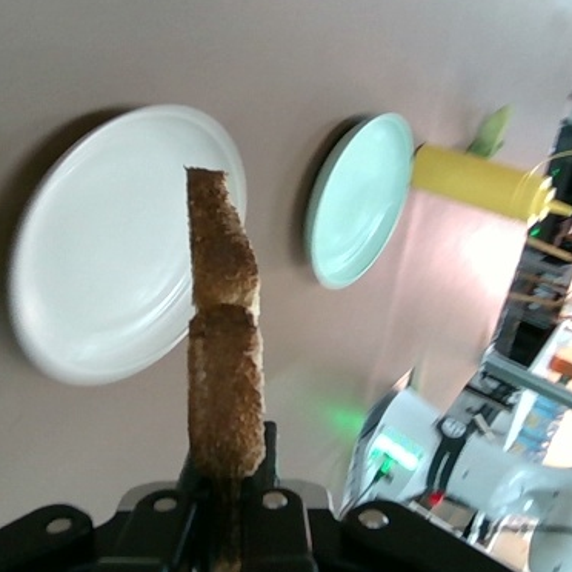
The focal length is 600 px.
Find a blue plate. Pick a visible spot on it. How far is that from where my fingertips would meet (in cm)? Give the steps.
Where the fingertips would meet: pixel (236, 456), depth ≈ 16.4 cm
Blue plate: pixel (359, 192), depth ≈ 70.7 cm
Forward = object depth - fingertip depth = 70.7 - 16.4 = 54.3 cm
Right of the fingertips ≈ 11.1 cm
Down from the fingertips ≈ -10.7 cm
Total distance = √(forward² + right² + down²) = √(54.3² + 11.1² + (-10.7)²) = 56.4 cm
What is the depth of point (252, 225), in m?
0.565
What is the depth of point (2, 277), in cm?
36.7
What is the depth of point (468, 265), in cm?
123.4
